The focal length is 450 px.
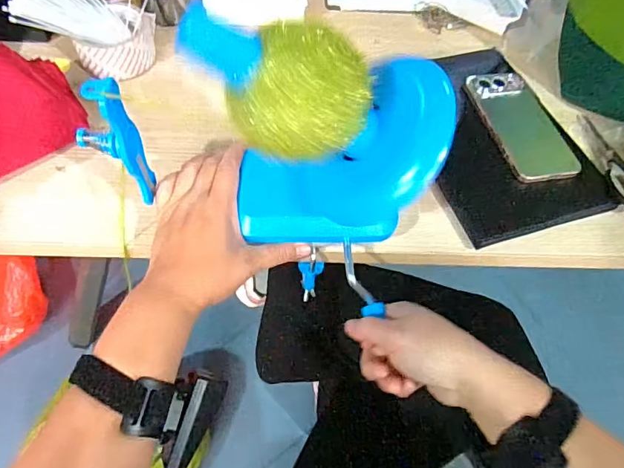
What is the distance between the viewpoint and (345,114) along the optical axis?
292 millimetres

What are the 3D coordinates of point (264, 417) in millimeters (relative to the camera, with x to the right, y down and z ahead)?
(-106, 403, 1035)

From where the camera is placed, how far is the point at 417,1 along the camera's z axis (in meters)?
0.647

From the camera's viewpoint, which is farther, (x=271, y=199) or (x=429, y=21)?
(x=429, y=21)

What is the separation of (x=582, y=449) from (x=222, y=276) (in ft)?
0.904

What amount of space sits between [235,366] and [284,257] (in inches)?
28.82

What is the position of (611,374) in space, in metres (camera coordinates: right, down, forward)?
(0.990, 0.455, 1.566)

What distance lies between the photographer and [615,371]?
5.119 ft

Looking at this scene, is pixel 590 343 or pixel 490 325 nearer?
pixel 490 325

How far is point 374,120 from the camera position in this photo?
13.35 inches

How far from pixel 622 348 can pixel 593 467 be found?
148.2cm

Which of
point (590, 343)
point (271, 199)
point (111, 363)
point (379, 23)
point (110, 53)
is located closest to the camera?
point (111, 363)

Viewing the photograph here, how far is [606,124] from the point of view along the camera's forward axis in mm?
555

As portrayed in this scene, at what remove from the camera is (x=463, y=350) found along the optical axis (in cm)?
36.0

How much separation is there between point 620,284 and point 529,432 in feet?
4.562

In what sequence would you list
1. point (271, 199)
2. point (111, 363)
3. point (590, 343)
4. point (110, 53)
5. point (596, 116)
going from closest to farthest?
point (111, 363), point (271, 199), point (110, 53), point (596, 116), point (590, 343)

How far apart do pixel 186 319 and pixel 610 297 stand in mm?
1562

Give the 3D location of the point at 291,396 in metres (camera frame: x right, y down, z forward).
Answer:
(-0.048, 0.362, 1.052)

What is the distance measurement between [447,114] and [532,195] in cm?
21.8

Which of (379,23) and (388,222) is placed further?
(379,23)

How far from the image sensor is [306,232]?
406mm

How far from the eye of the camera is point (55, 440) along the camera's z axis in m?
0.285

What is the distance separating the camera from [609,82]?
0.537 m
